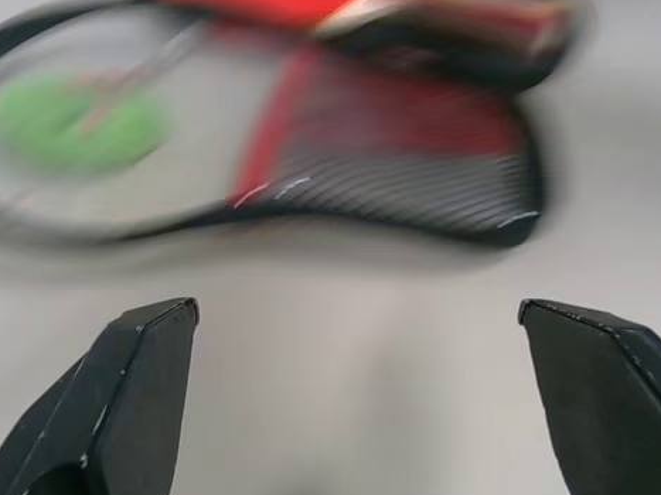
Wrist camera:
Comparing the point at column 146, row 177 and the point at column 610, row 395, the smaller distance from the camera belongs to the point at column 610, row 395.
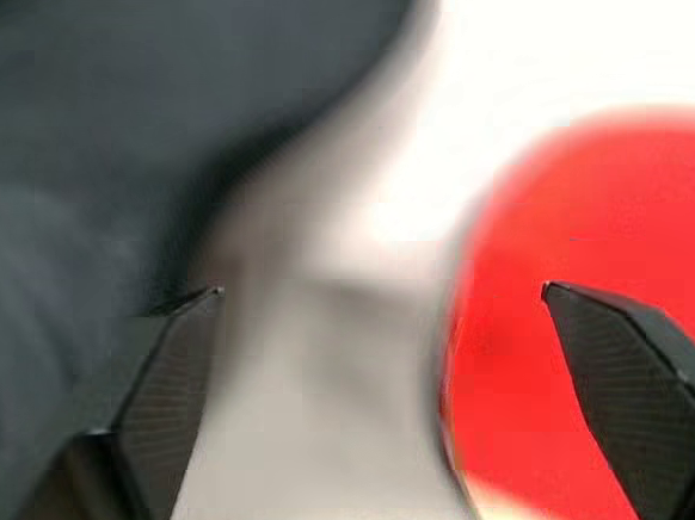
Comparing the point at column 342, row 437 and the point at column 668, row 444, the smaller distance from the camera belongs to the point at column 668, row 444.
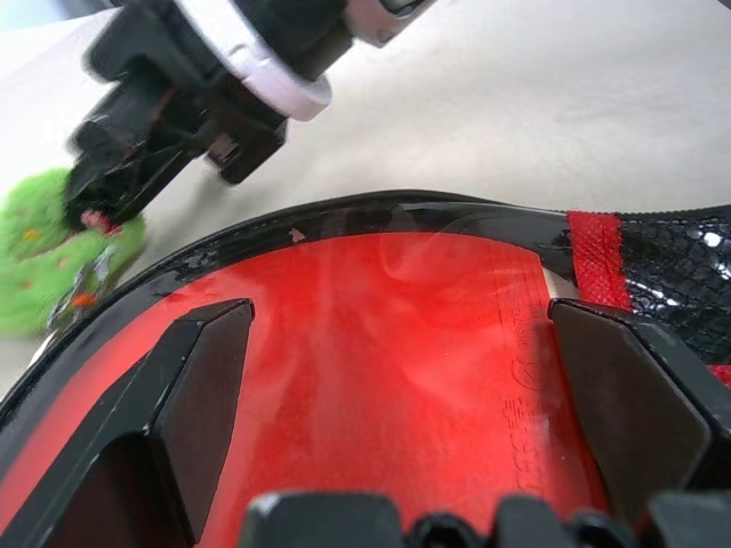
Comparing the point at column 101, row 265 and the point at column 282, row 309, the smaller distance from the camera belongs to the point at column 282, row 309.
